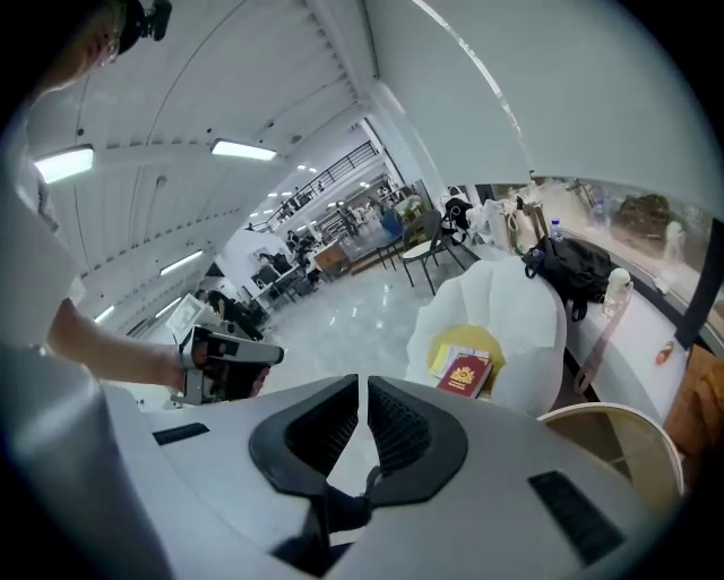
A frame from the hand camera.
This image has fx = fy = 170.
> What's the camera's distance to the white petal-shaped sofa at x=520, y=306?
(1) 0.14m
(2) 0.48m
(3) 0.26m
(2) 0.48m
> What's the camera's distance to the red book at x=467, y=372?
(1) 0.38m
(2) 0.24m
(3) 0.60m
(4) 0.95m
(3) 0.60m
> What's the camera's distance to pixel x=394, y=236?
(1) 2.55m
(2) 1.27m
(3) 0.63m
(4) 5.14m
(1) 2.55m
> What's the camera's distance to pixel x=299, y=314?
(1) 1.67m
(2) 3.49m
(2) 3.49m
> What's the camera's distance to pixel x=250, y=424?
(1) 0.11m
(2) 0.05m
(2) 0.05m
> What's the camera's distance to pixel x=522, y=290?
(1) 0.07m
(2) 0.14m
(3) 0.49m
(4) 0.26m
(3) 0.49m
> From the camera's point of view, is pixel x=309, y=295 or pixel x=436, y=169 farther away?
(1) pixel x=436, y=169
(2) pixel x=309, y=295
(2) pixel x=309, y=295
